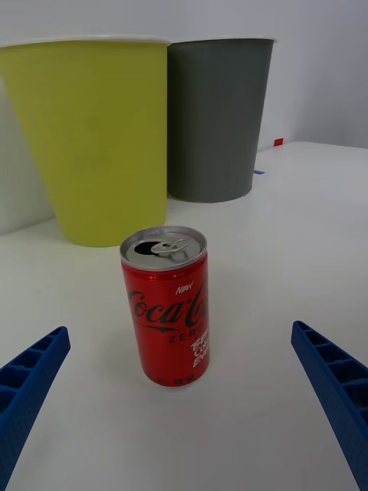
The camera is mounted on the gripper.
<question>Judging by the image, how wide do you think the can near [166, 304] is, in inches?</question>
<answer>Side to side, the width of the can near [166, 304] is about 1.9 inches.</answer>
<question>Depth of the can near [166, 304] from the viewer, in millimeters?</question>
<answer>Measured from the camera, the can near [166, 304] is 170 millimeters away.</answer>
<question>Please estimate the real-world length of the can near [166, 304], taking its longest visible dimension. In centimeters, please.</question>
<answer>Physically, the can near [166, 304] is about 11.0 centimeters in length.</answer>
